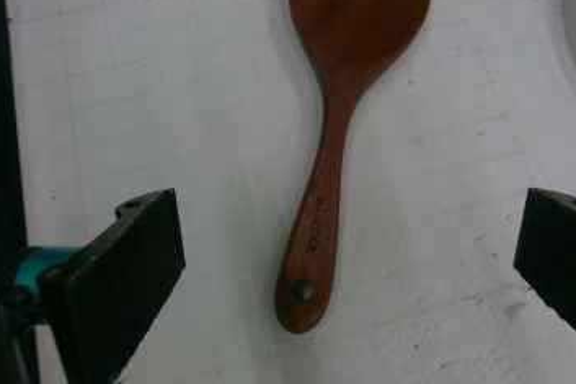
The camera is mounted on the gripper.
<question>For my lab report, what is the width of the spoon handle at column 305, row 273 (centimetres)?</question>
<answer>roughly 2 cm</answer>
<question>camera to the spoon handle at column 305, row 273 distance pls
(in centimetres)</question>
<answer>roughly 15 cm</answer>
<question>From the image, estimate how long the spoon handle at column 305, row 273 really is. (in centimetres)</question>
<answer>roughly 10 cm</answer>
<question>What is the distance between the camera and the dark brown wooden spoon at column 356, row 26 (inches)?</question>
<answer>roughly 7 in</answer>
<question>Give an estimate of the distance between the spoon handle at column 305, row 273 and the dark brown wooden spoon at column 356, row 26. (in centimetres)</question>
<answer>roughly 12 cm</answer>
